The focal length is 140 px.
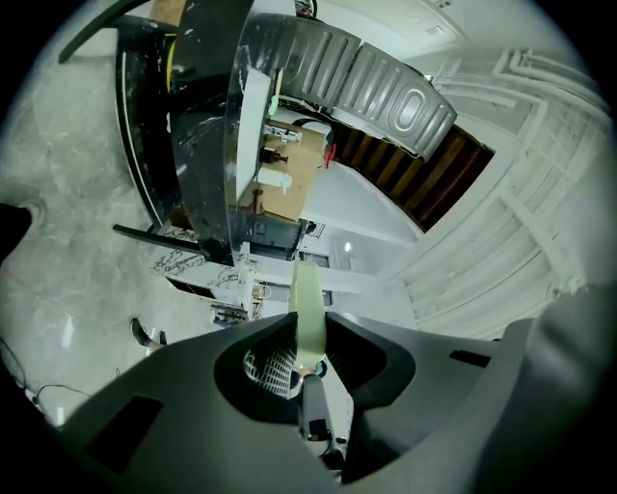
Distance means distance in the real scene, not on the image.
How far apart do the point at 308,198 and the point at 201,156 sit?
4.183 ft

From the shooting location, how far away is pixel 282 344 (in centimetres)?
7.8

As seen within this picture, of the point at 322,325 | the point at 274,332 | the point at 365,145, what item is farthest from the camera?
the point at 365,145

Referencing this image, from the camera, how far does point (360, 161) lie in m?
2.305

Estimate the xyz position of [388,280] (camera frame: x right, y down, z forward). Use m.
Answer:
(1.241, 0.570, 2.081)

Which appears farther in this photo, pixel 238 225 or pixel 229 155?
pixel 238 225

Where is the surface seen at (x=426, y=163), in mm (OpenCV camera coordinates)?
(1588, -1093, 1514)

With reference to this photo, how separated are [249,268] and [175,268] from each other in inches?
29.63

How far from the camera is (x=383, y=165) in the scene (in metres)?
1.979

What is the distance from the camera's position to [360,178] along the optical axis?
8.409 ft

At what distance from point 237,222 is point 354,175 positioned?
8.549ft

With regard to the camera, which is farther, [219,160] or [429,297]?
[429,297]

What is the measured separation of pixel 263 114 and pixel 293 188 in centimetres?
48.3

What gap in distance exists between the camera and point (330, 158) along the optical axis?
1.046 meters

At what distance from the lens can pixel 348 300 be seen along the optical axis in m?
3.219

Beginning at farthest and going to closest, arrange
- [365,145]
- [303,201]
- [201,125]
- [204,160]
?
[365,145] → [303,201] → [204,160] → [201,125]

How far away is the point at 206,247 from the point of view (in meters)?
0.574

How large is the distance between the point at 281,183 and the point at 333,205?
35.36 inches

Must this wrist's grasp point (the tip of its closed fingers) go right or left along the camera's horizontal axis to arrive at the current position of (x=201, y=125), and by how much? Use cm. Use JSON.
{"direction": "left", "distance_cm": 25.7}

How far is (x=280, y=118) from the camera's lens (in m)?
1.252

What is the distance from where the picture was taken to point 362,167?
7.511 ft

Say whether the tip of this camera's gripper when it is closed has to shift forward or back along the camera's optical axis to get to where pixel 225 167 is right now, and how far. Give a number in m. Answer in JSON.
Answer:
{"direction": "forward", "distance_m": 0.223}

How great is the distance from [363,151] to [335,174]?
2.107 feet

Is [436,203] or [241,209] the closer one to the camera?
[241,209]

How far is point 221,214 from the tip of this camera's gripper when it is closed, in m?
0.476

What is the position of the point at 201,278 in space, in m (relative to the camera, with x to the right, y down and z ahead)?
(-0.886, 0.285, 1.026)

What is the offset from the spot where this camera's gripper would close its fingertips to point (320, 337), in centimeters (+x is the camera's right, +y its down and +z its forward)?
(0.0, 1.1, -2.0)
